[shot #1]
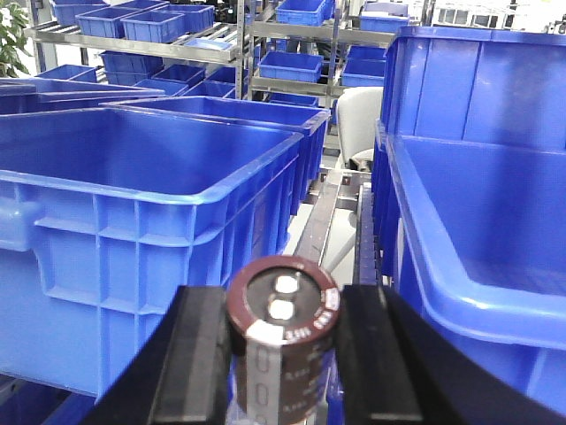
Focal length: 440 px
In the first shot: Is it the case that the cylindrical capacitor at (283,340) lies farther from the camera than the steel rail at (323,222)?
No.

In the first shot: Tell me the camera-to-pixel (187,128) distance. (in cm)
Around 65.2 centimeters.

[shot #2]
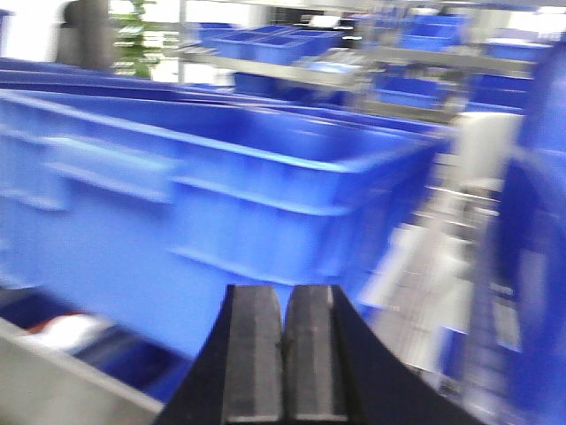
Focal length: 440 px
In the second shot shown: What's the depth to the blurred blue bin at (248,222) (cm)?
Around 27.4 centimeters.

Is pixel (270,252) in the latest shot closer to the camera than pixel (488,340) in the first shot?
No.

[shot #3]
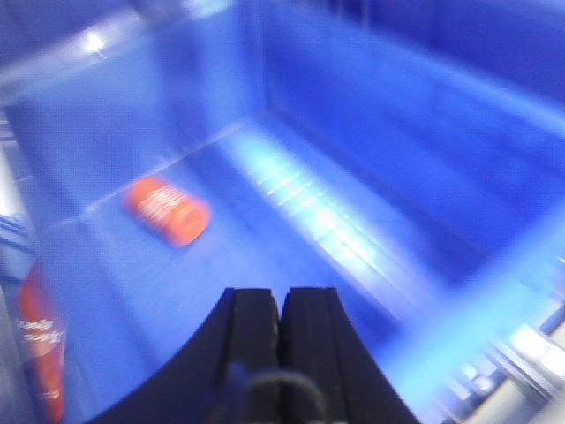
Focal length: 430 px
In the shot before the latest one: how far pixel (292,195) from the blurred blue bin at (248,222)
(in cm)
Around 3.5 centimeters.

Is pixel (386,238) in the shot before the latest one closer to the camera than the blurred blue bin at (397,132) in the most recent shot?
No.

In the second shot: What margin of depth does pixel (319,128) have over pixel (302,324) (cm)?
Around 56.4 centimeters.

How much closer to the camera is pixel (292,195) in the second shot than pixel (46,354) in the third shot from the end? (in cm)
4.5 centimeters.

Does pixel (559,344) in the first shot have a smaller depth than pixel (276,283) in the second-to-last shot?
Yes.

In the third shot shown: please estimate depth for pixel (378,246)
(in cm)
Around 43.7 centimeters.

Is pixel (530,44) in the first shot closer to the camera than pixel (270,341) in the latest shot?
No.

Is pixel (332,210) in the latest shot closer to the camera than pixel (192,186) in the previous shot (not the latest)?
No.

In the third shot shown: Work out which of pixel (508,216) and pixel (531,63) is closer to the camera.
Pixel (508,216).

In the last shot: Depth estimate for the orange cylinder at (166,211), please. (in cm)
Around 46.9 centimeters.

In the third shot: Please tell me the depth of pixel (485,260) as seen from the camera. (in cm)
Around 40.6 centimeters.

